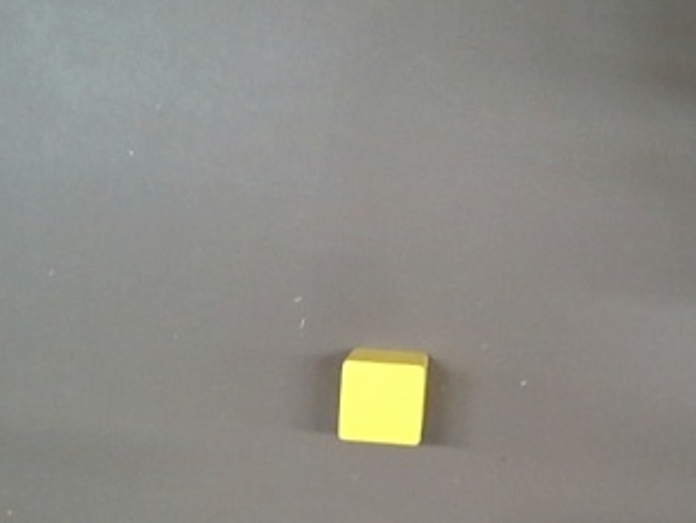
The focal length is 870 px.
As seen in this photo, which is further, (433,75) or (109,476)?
(109,476)

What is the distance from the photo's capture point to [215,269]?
584 millimetres

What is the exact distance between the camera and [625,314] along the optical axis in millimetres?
549

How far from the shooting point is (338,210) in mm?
571

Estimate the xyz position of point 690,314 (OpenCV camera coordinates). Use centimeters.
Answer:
(22.0, 3.4, 54.3)

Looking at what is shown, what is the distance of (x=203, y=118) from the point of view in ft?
1.899

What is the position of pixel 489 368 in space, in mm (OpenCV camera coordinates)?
(93, 70, 564)

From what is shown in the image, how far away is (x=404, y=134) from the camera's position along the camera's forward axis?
1.842 ft

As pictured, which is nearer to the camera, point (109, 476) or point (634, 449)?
point (634, 449)

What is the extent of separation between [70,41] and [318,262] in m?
0.211

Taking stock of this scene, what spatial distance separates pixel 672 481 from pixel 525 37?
0.991 feet

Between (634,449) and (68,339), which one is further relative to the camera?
(68,339)

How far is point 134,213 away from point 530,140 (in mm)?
261

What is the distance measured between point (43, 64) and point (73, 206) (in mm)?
91

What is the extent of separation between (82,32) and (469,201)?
10.61 inches

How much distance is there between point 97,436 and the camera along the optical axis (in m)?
0.604

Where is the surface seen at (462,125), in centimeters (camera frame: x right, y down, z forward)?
(7.3, -8.5, 55.6)

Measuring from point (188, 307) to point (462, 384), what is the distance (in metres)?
0.189

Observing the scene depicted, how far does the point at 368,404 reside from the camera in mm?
524

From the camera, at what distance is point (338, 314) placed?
0.575 m

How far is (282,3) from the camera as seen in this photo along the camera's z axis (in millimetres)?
567
